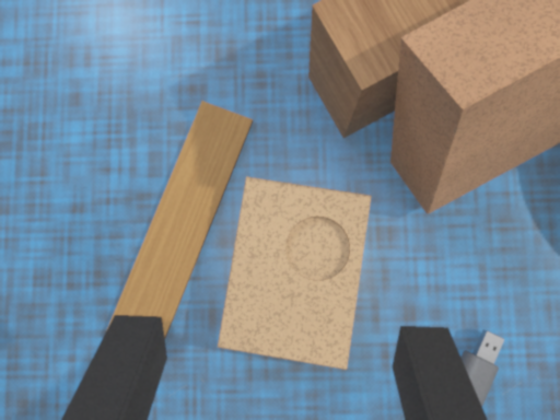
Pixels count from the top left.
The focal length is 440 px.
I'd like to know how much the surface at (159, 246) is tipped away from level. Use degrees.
About 0°
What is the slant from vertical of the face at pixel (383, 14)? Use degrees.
About 90°
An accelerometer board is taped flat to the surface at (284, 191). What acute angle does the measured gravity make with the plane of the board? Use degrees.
About 90°
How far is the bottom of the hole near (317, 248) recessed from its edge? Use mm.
About 3mm
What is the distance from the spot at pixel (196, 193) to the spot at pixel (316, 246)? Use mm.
About 64mm
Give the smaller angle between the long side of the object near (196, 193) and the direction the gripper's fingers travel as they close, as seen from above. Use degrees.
About 71°
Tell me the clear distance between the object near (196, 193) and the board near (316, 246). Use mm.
About 10mm
